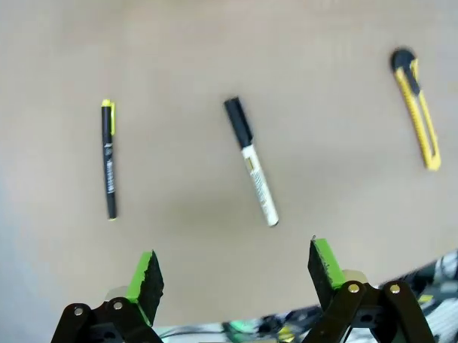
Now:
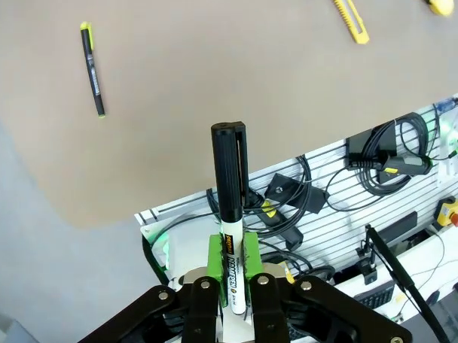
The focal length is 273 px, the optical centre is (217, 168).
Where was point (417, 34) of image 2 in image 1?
out of view
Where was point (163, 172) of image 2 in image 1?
[176, 296]
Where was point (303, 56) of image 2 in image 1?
[368, 183]
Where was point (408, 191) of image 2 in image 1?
[438, 313]
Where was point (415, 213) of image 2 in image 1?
[440, 333]
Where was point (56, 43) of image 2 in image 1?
[71, 114]
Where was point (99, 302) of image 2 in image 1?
out of view
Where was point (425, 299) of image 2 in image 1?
out of view
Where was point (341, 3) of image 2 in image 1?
[418, 119]
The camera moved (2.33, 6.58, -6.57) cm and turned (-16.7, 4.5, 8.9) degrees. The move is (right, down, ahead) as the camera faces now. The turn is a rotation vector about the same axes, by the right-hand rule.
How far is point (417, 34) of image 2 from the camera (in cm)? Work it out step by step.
Match in image 1: out of view, so can't triangulate
Estimated depth ≈ 32.1 cm
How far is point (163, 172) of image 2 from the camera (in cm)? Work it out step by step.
Match in image 1: (176, 296)
Lens distortion: too large to triangulate
Estimated depth ≈ 40.9 cm
